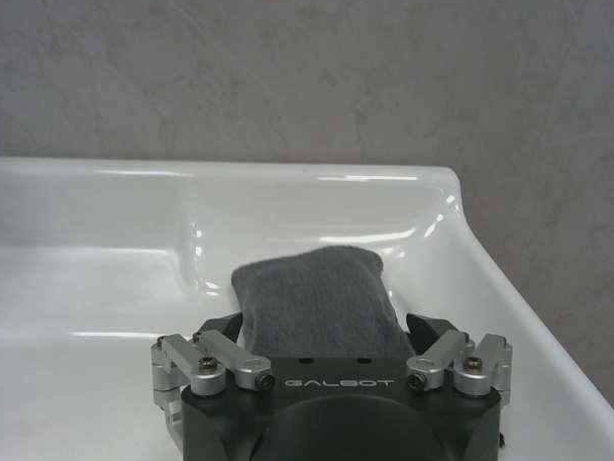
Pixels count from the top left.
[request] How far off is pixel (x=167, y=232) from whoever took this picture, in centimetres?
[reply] 31.5 cm
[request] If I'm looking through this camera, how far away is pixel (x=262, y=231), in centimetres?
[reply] 31.6 cm
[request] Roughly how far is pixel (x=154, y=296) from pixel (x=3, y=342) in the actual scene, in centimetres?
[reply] 9.3 cm
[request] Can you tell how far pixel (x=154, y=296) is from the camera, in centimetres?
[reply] 28.6 cm
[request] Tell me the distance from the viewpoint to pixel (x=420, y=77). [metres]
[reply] 0.305 m
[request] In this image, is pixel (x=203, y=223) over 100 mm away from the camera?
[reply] Yes
